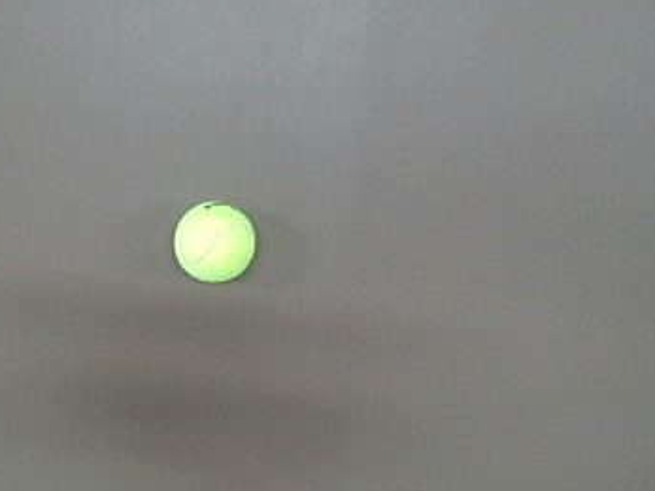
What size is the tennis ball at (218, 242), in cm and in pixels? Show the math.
Physical size ≈ 6.6 cm
Endpoints: (174, 242), (255, 242)
Apparent size = 255 - 174 = 81 px
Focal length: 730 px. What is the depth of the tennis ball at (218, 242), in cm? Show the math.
Distance from the camera = focal length * physical size / apparent size = 730 * 6.6 / 81 = 59.5 cm
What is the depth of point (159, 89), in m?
0.611
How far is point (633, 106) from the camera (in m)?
0.599
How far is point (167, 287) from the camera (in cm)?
63.6
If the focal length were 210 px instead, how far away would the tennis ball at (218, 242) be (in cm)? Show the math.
Distance from the camera = focal length * physical size / apparent size = 210 * 6.6 / 81 = 17.1 cm
